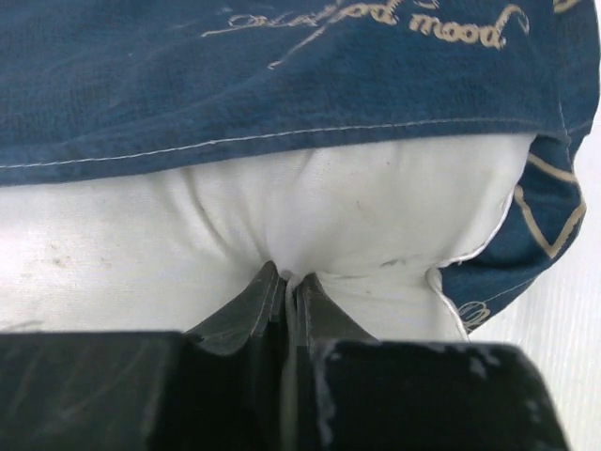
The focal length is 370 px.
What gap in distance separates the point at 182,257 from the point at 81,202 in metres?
0.05

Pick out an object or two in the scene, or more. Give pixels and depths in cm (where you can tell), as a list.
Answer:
- pillowcase (282, 75)
- pillow (188, 236): 14.6 cm

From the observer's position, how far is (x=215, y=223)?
146 millimetres

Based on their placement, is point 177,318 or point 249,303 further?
point 177,318

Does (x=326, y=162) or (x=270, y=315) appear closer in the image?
(x=270, y=315)

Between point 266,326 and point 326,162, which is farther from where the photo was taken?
point 326,162

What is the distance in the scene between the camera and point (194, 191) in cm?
14.6

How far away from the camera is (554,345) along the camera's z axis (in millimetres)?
250

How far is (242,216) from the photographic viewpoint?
5.64 inches

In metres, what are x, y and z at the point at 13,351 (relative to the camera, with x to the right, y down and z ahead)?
(-0.026, 0.012, 0.033)

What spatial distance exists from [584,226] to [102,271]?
0.979 feet

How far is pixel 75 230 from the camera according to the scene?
144 mm

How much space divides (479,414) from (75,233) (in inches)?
6.14

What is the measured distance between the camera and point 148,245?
0.14 m

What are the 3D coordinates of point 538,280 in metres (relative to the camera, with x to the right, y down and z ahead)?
(0.164, 0.038, 0.252)

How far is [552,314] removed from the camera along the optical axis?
251mm

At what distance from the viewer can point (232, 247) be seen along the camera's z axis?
0.14 m
